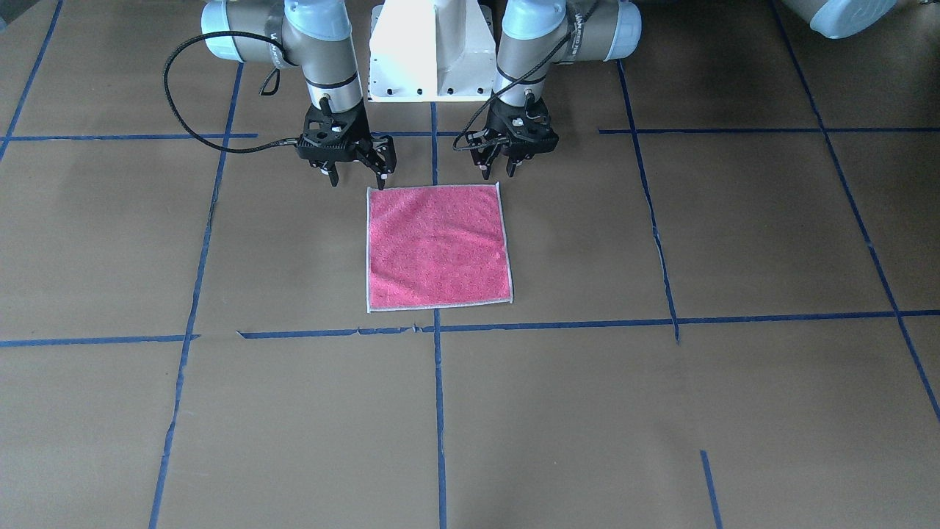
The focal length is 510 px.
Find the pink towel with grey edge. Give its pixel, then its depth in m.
(429, 246), 0.888 m
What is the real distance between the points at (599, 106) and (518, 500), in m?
0.765
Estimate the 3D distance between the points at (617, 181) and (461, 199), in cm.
30.3
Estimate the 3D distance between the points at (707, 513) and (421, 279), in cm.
56.0
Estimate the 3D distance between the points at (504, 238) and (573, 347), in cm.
22.6
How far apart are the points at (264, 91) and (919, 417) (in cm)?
128.5
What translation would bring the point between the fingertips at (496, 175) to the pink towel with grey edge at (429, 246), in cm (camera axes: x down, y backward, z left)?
13.0, 3.7, 11.9
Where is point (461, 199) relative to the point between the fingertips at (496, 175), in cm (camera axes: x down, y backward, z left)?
4.2, -0.5, 6.4
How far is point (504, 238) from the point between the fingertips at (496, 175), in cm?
11.7
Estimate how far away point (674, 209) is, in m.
0.952
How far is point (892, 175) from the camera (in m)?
1.011
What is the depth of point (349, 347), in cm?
81.4
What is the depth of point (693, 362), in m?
0.830
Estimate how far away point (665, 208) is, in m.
0.955
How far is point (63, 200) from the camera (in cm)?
89.7
